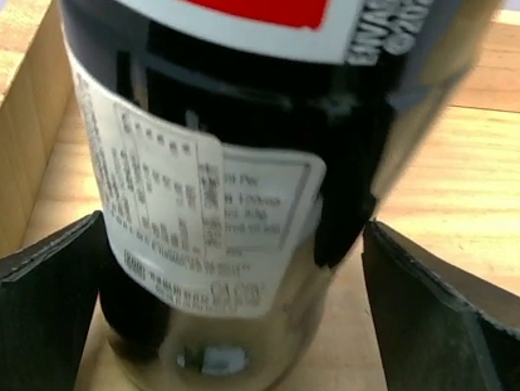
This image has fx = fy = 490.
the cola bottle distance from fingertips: 0.101 m
